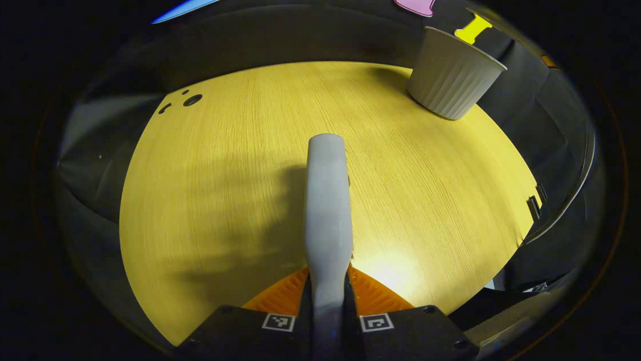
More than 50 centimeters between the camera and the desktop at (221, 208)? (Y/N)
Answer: N
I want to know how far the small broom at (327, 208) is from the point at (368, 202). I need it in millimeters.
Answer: 128 millimeters
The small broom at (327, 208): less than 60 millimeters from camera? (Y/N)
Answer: N
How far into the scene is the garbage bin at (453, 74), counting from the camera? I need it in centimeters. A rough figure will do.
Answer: 23 centimeters
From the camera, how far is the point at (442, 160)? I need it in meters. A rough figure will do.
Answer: 0.28 meters
